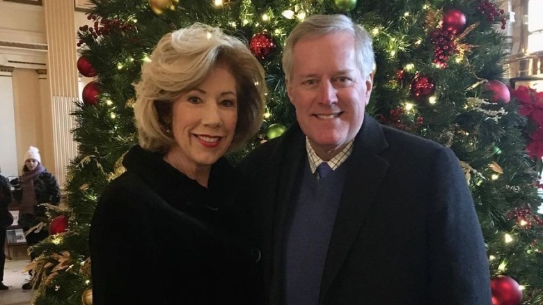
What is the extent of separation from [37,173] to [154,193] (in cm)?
447

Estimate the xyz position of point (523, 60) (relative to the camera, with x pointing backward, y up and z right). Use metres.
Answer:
(-6.79, 1.41, 3.85)

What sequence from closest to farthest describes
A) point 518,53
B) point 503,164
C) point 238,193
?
point 238,193 → point 503,164 → point 518,53

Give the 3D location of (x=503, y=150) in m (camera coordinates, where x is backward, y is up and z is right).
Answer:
(-2.02, 0.01, 1.05)

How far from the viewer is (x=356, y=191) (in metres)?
1.17

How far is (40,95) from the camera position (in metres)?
7.13

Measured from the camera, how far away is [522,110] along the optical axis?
2.05m

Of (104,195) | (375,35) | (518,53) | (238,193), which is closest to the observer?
(104,195)

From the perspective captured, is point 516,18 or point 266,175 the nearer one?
point 266,175

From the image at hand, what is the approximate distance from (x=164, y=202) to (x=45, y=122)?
6.81m

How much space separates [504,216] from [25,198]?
15.9ft

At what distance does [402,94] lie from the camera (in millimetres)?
1743

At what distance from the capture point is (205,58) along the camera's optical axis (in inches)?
46.9

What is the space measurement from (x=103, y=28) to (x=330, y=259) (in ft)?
5.47

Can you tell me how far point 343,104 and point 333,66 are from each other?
4.1 inches

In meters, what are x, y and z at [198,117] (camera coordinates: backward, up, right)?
(-1.22, 0.10, -0.20)

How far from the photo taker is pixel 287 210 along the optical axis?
1289 millimetres

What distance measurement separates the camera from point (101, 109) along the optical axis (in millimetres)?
2111

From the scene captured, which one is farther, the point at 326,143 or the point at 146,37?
the point at 146,37

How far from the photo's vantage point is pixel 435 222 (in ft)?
3.53

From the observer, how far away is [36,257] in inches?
91.7

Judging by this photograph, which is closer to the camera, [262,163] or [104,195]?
[104,195]

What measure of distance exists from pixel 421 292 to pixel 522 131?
134 centimetres
